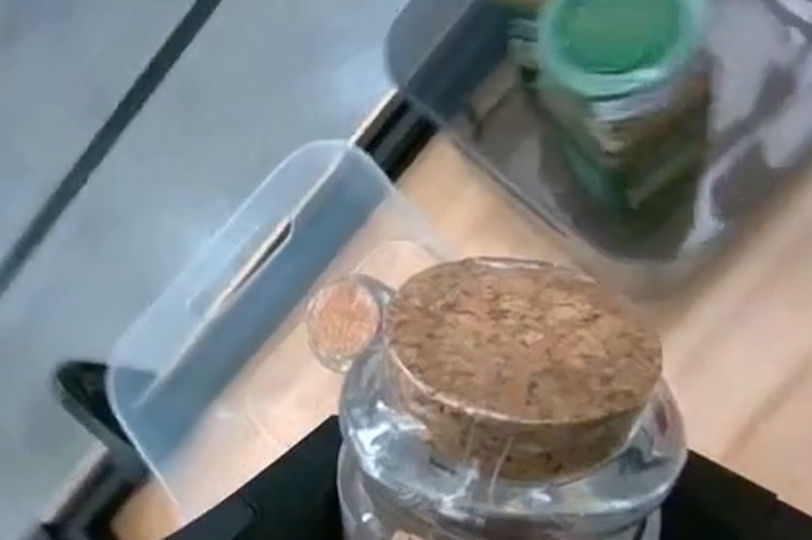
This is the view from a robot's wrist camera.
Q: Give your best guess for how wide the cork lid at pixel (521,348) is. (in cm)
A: 2.9 cm.
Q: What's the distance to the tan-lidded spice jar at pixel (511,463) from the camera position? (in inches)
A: 2.5 in.
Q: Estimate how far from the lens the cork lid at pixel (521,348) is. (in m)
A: 0.070 m.
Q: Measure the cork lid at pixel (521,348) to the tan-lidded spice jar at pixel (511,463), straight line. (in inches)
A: 0.5 in.
